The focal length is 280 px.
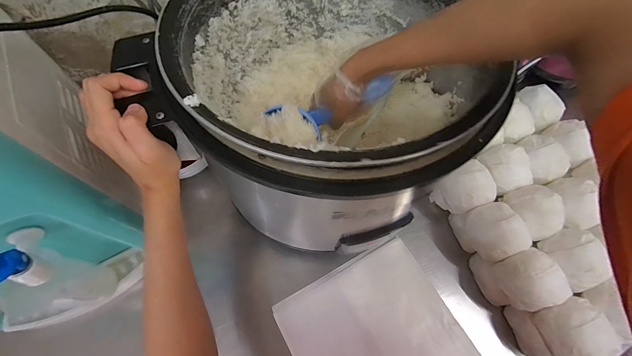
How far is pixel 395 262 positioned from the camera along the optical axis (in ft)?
1.570

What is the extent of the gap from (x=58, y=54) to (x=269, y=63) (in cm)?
30.0

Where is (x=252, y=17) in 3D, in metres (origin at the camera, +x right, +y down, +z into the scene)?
(-0.092, -0.232, 0.403)

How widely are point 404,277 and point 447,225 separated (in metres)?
0.133

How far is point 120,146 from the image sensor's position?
235 millimetres

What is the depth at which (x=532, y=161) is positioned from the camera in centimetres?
49.3

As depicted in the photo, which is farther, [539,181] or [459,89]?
[539,181]

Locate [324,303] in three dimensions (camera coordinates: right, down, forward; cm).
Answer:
(1.4, 20.1, 44.7)

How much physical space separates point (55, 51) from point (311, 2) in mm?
372

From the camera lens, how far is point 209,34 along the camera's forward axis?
0.354 m

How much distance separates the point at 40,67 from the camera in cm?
32.9

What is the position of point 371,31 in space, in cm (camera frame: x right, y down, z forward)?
(9.1, -24.1, 45.8)

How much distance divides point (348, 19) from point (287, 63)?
12.5 centimetres

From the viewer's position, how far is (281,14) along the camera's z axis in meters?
0.431

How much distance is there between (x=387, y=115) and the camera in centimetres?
39.9

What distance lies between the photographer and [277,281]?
476 millimetres

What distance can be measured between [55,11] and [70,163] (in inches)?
8.25

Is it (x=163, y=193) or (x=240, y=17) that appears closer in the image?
(x=163, y=193)

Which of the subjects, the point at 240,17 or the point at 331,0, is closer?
the point at 240,17

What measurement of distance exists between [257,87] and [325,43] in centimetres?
14.3

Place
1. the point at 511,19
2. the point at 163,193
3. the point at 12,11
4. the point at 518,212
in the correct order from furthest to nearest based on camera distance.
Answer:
the point at 518,212
the point at 12,11
the point at 163,193
the point at 511,19

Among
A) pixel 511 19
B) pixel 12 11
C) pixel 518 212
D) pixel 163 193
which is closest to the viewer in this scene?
pixel 511 19

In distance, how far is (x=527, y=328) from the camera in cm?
42.0
